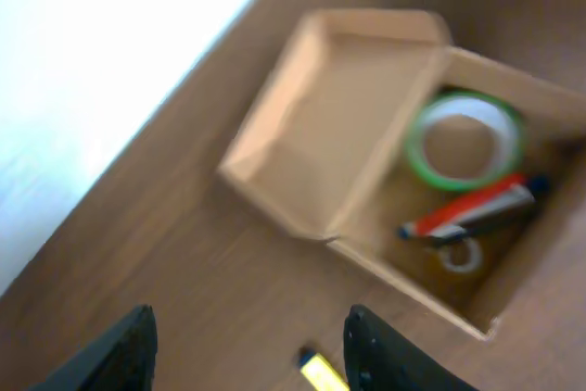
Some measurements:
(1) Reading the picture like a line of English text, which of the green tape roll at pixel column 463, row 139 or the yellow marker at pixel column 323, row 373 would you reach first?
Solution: the yellow marker
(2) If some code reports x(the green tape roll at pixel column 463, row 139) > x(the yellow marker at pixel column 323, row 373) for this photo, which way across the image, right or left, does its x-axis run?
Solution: right
